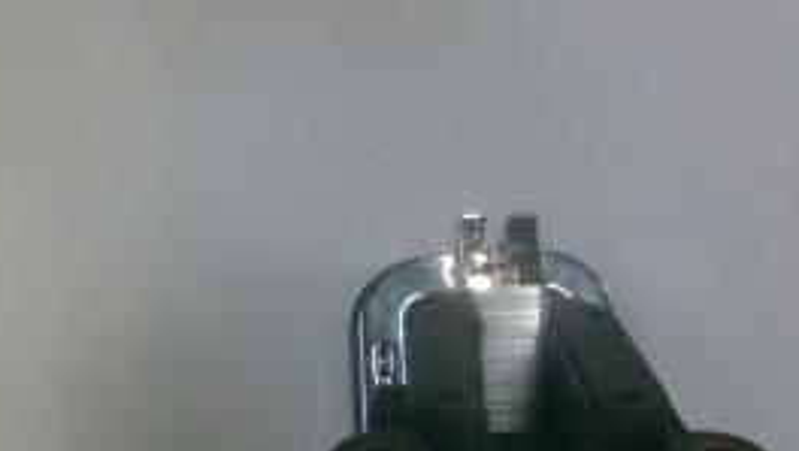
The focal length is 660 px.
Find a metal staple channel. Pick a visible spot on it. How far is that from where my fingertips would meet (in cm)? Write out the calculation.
Where the fingertips would meet: pixel (502, 349), depth ≈ 11.2 cm
Metal staple channel: pixel (506, 358), depth ≈ 9.4 cm
Forward = object depth - fingertip depth = 9.4 - 11.2 = -1.8 cm
Right of the fingertips ≈ -0.1 cm
Down from the fingertips ≈ 0.0 cm
Straight-line distance = sqrt(forward^2 + right^2 + down^2) = sqrt((-1.8)^2 + (-0.1)^2 + 0.0^2) = 1.8 cm
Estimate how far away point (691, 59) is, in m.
0.180
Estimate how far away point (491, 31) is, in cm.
18.1
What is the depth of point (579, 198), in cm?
16.3
